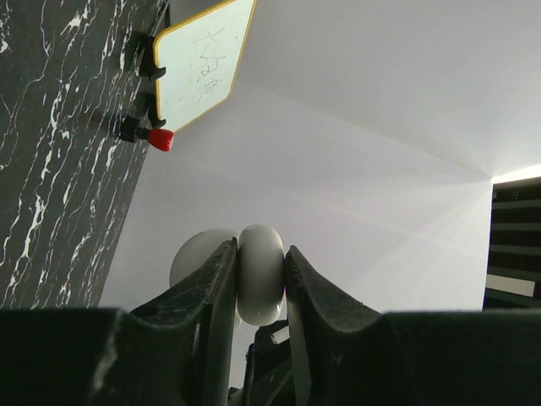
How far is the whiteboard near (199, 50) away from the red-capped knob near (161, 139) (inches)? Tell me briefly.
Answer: From the whiteboard near (199, 50) to the red-capped knob near (161, 139) it is 6.6 inches.
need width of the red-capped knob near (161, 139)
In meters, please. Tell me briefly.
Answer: The red-capped knob near (161, 139) measures 0.041 meters across.
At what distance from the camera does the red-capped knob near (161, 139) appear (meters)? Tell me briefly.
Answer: The estimated depth of the red-capped knob near (161, 139) from the camera is 0.527 meters.
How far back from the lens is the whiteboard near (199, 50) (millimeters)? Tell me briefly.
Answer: The whiteboard near (199, 50) lies at roughly 557 millimeters from the camera.
